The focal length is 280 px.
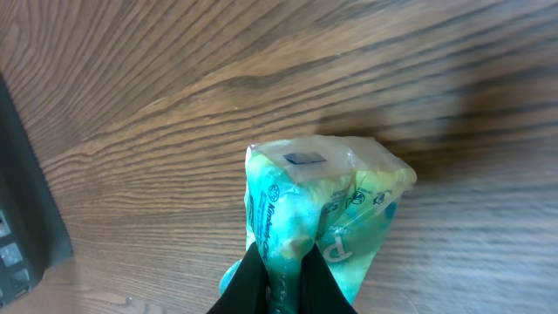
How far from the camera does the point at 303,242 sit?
7.2 centimetres

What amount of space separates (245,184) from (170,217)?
84mm

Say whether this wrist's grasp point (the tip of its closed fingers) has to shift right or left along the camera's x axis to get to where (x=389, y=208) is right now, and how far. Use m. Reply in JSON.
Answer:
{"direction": "right", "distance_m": 0.037}

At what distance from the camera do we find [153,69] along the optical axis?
0.553ft

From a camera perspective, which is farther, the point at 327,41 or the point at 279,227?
the point at 327,41

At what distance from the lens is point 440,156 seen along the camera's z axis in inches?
3.89

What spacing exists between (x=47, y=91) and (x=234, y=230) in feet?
0.755

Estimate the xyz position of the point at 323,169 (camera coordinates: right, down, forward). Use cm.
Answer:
(1.2, 0.3, 7.9)

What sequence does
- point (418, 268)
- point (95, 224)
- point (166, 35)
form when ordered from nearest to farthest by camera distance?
point (418, 268) → point (166, 35) → point (95, 224)

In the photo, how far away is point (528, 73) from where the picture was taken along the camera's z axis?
80 millimetres

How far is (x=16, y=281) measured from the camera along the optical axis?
29.5 cm

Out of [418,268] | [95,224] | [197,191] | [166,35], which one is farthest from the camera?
[95,224]

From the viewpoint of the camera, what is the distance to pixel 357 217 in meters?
0.092

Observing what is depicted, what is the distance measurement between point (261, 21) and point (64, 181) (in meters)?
0.292

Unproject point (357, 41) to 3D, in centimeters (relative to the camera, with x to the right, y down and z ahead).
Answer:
(2.8, -4.2, 10.3)

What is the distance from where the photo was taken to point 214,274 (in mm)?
195

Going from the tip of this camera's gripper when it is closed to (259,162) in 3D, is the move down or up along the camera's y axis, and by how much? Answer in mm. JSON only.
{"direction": "up", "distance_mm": 32}

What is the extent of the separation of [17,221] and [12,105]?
128 mm

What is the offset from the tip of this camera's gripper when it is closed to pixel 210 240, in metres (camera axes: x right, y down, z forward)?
(-0.045, 0.021, 0.091)

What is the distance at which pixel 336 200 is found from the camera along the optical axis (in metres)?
0.080

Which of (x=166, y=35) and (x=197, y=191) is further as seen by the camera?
(x=197, y=191)

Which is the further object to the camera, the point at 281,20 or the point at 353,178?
the point at 281,20

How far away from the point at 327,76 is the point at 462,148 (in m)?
0.055

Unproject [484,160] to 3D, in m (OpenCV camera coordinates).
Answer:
(0.067, 0.001, 0.092)

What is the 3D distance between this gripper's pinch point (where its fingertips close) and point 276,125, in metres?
0.061

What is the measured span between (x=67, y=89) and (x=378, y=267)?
269mm

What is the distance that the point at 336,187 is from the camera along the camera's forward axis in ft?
0.253
